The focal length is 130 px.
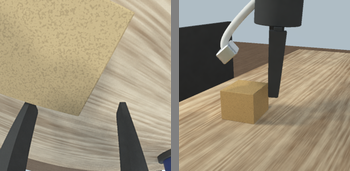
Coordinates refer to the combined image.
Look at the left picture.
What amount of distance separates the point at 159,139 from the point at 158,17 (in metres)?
0.232

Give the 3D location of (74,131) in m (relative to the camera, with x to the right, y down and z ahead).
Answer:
(-0.017, 0.071, 0.194)

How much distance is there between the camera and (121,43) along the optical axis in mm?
103

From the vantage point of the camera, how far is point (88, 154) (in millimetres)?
261

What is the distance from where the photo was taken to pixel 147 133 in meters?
0.201

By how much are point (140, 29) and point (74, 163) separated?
337 millimetres

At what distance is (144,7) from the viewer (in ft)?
0.267

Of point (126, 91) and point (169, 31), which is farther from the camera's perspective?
point (126, 91)

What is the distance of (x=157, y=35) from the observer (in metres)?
0.095

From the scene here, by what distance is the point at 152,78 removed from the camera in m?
0.126

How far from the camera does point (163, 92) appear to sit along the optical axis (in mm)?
137

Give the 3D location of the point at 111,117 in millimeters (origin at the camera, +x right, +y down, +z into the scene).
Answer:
(35, 42, 168)

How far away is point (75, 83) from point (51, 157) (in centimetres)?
29.1

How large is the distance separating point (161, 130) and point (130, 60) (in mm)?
164

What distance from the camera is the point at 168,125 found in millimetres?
189
